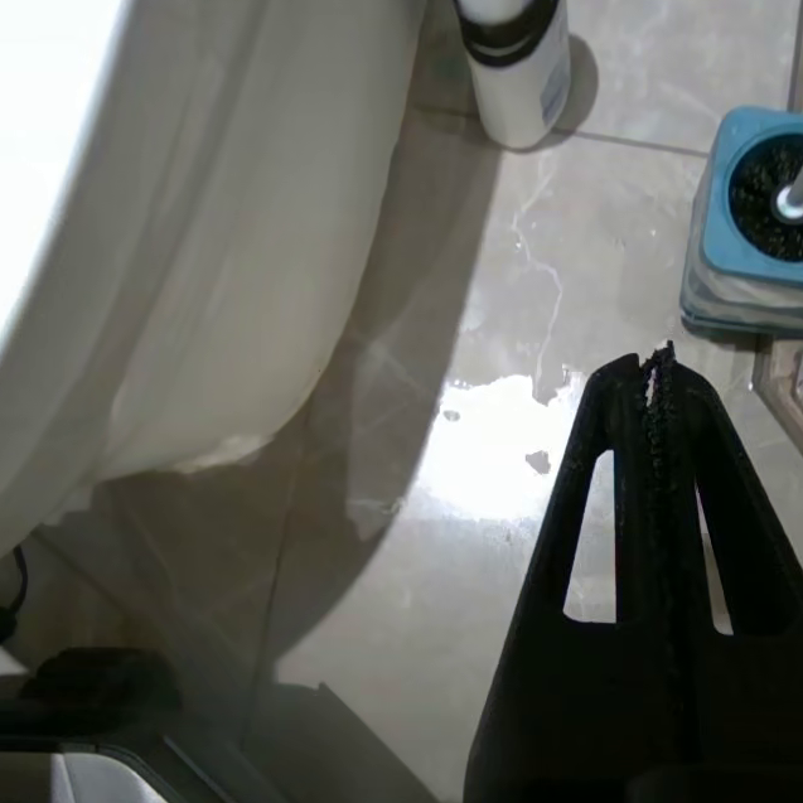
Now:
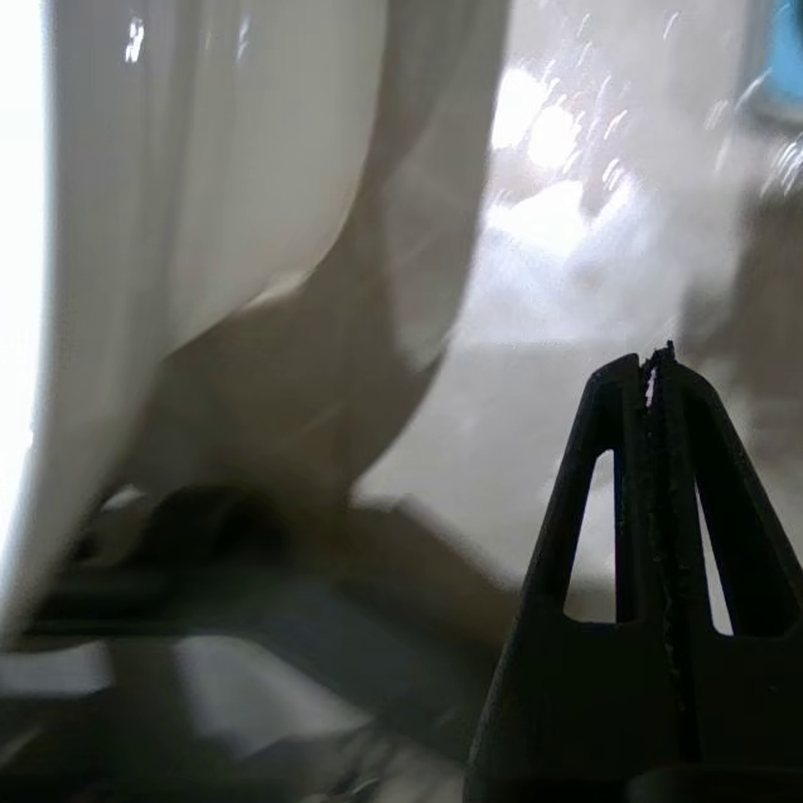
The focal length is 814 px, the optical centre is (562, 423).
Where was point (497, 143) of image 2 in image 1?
[463, 334]
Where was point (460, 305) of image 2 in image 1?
[410, 480]
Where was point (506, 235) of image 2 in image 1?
[460, 416]
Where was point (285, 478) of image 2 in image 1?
[196, 652]
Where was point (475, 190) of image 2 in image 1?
[438, 375]
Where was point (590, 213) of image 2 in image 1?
[543, 400]
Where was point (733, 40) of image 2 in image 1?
[674, 268]
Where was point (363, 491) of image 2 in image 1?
[283, 671]
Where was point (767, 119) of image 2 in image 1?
[700, 322]
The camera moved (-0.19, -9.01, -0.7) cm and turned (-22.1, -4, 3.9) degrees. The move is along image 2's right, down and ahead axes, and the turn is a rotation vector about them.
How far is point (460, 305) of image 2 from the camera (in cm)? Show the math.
In image 1: (410, 480)
Lens distortion: small
Without the rotation = (410, 480) rotated by (22.1, 4, -3.9) degrees = (456, 167)
Shift in y = 167 - 305 = -138 px
Pixels from centre = 167 - 423 = -256 px
Depth = (focal length × move down - pixels from centre × move ahead) / shift = (814 × (-9.01) - (-256) × (-0.7)) / (-138) = (-7334.14 - 179.2) / (-138) = -7513.34 / (-138) = 54.4 cm
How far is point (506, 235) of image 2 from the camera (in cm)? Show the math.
In image 1: (460, 416)
Lens distortion: small
Without the rotation = (460, 416) rotated by (22.1, 4, -3.9) degrees = (500, 91)
Shift in y = 91 - 235 = -144 px
Pixels from centre = 91 - 423 = -332 px
Depth = (focal length × move down - pixels from centre × move ahead) / shift = (814 × (-9.01) - (-332) × (-0.7)) / (-144) = (-7334.14 - 232.4) / (-144) = -7566.54 / (-144) = 52.5 cm
